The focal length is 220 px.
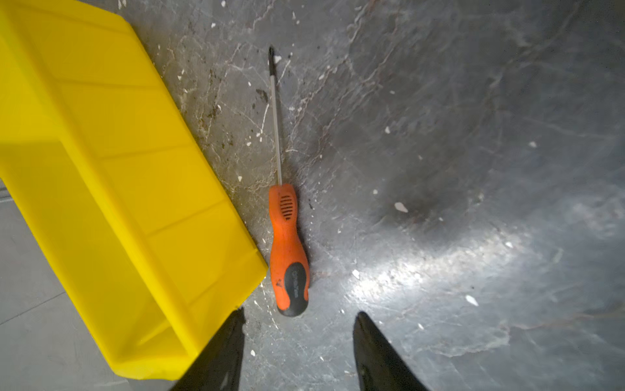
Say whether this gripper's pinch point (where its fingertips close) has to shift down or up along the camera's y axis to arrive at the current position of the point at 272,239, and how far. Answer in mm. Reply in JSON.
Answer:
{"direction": "up", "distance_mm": 19}

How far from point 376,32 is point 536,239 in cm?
11.0

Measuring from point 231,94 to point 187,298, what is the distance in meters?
0.120

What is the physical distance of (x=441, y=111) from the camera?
97 mm

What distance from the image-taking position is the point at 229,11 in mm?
131

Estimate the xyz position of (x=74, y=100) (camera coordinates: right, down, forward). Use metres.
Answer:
(-0.121, -0.048, 0.117)

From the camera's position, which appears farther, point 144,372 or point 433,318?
point 144,372

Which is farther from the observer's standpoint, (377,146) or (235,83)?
(235,83)

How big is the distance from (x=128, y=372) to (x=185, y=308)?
0.136m

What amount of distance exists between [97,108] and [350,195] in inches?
6.01

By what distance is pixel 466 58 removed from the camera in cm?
8.8

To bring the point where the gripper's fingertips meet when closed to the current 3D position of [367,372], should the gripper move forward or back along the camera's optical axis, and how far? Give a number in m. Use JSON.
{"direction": "back", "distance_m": 0.018}

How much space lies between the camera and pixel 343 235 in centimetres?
13.7

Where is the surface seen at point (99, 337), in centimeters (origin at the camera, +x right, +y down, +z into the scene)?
(-18.7, 12.5, 20.5)

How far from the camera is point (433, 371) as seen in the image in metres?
0.133

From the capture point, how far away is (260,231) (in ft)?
0.559

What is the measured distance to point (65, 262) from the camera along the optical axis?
20.6 centimetres

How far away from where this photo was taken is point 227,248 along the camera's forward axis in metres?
0.154

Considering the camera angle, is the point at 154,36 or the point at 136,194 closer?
the point at 136,194

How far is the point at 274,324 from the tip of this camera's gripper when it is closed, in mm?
116

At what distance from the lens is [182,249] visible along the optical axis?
0.424 feet

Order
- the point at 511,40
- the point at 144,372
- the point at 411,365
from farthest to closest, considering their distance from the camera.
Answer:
1. the point at 144,372
2. the point at 411,365
3. the point at 511,40

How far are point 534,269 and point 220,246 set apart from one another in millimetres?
167

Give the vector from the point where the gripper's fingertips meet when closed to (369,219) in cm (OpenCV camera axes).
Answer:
(4.1, -3.7, 3.2)

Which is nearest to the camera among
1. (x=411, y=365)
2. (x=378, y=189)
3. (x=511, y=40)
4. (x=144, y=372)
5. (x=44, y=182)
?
(x=511, y=40)

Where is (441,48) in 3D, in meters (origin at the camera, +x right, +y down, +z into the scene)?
(0.059, -0.058, 0.091)

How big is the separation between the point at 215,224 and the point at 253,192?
3.4 centimetres
